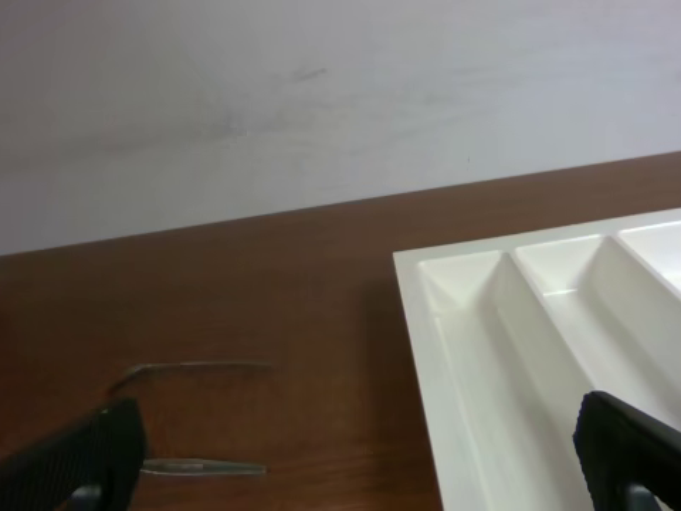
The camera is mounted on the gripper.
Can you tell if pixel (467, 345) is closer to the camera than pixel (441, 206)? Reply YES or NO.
YES
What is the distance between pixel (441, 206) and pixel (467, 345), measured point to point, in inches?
It comes to 9.7in.
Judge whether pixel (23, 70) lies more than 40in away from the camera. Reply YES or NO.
NO
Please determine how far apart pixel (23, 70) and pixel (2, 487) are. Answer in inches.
It's about 24.9in.
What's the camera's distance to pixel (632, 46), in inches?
Maybe 20.5in.
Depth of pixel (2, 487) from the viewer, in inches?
Its depth is about 2.5in.
